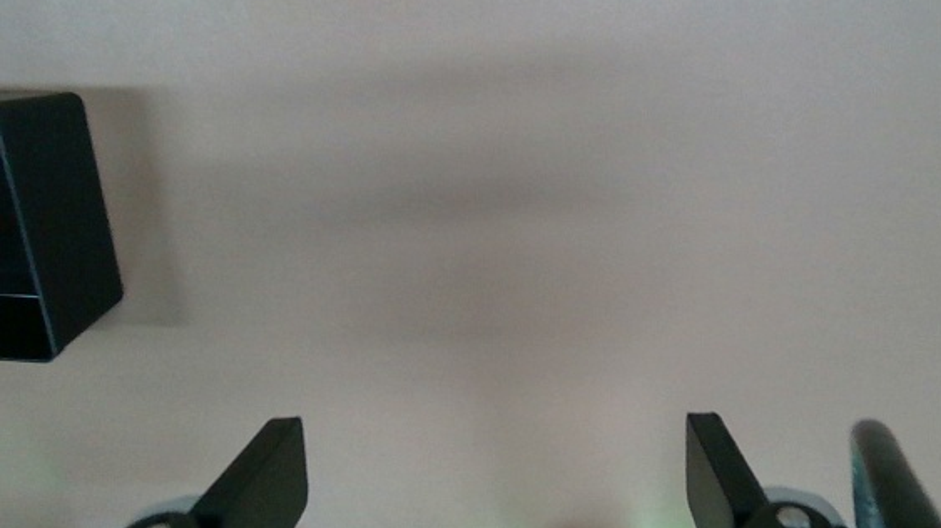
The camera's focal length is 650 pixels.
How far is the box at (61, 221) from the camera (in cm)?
59.2
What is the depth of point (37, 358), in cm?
58.3
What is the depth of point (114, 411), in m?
0.726
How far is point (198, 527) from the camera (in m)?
0.108
